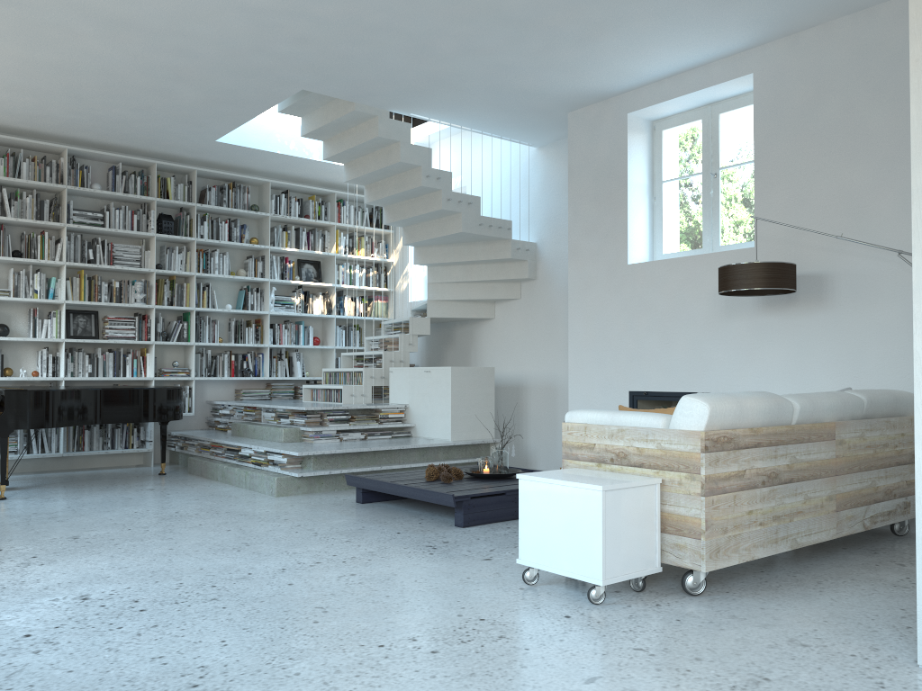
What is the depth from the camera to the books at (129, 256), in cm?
815.9
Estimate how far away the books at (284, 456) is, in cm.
644.8
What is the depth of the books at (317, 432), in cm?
707.6
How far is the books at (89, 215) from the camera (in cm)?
793.4
